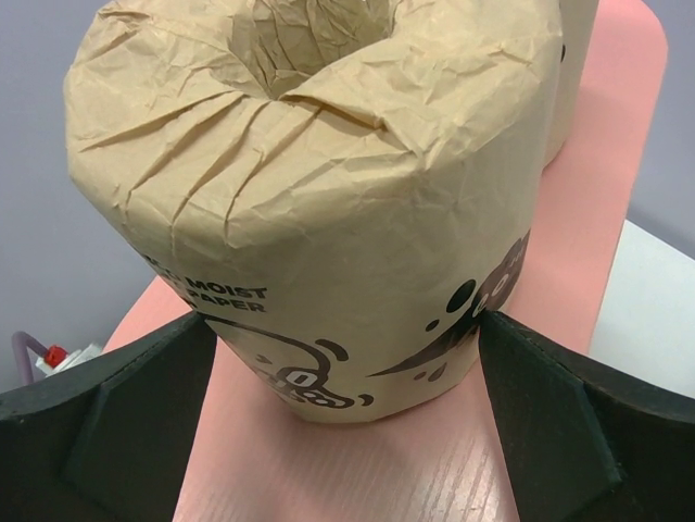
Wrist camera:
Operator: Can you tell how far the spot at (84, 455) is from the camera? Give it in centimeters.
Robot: I'd say 8 cm.
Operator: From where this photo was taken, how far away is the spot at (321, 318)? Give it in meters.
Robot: Depth: 0.10 m.
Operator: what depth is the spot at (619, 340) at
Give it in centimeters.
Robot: Looks like 51 cm.
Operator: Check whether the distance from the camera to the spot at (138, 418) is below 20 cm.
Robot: Yes
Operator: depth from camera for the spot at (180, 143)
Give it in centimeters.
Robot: Its depth is about 8 cm.
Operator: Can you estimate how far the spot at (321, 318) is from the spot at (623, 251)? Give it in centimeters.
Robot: They're about 58 cm apart.
